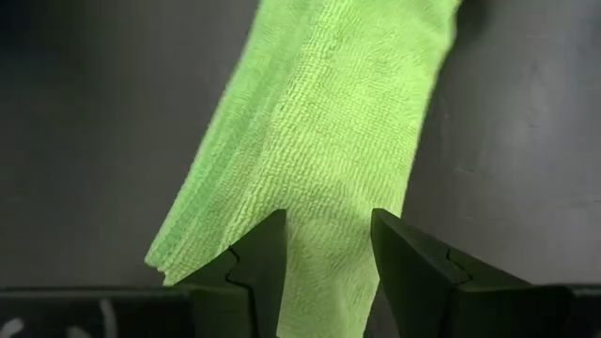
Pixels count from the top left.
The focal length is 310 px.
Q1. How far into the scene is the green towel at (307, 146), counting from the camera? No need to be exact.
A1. about 12cm

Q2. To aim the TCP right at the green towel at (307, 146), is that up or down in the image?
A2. up

